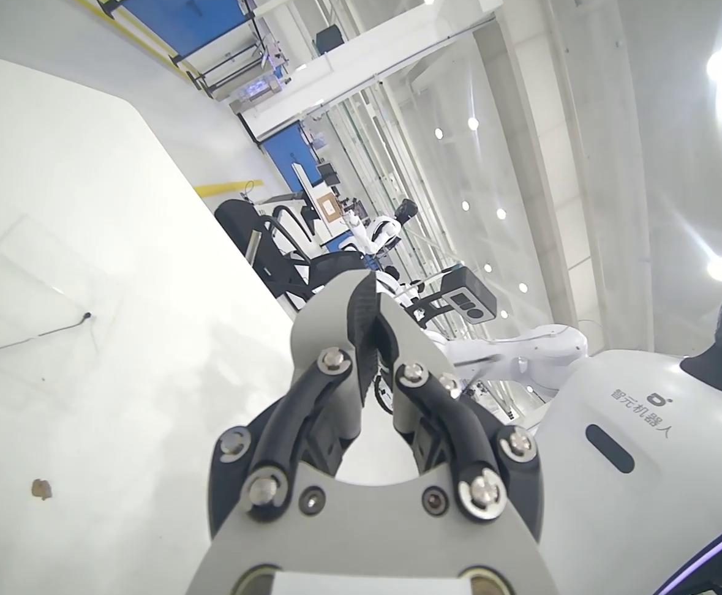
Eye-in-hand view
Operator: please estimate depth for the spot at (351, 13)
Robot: 14 feet
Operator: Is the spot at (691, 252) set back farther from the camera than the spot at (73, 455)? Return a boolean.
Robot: True
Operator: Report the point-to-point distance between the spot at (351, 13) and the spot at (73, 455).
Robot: 20 feet
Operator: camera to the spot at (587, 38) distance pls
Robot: 8 feet
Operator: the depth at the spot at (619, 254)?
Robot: 11 feet
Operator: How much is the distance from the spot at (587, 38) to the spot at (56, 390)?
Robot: 13 feet
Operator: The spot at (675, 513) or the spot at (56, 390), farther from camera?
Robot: The spot at (675, 513)
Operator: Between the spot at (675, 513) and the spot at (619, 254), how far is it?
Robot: 13 feet
